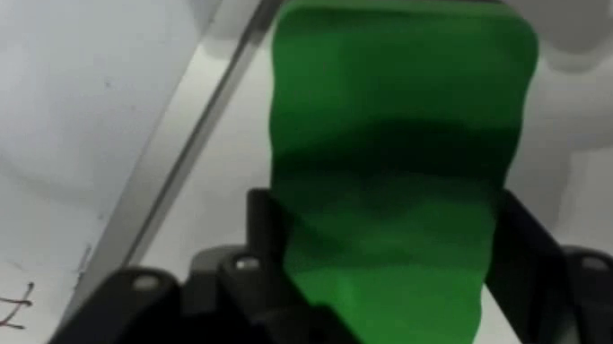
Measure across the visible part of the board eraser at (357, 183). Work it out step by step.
Actual size ≈ 5.2 cm
Edges: (271, 179), (502, 191)
Apparent size = √((502 - 271)² + (191 - 179)²) = 231 px
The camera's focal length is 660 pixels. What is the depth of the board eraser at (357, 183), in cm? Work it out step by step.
Distance = focal length · actual size / apparent size = 660 · 5.2 / 231 = 14.9 cm
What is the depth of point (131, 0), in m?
0.211
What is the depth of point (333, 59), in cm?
14.0
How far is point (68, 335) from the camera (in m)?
0.103
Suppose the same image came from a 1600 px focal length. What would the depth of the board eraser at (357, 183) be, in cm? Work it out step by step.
Distance = focal length · actual size / apparent size = 1600 · 5.2 / 231 = 36.0 cm
